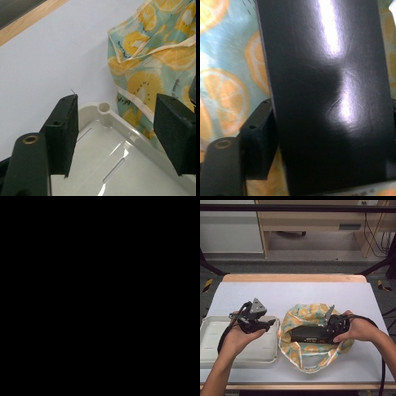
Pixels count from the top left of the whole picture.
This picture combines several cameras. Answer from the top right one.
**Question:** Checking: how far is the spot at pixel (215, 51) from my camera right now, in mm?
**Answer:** I'd say 101 mm.

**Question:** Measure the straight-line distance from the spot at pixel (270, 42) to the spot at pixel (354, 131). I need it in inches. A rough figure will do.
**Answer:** I'd say 2 in.

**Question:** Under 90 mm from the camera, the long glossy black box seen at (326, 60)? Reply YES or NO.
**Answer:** YES

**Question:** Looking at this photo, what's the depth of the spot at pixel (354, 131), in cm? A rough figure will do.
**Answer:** Looks like 7 cm.

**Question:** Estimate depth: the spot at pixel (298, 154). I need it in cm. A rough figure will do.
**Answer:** Estimated at 8 cm.

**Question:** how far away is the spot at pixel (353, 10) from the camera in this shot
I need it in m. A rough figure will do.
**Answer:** It's about 0.07 m away.

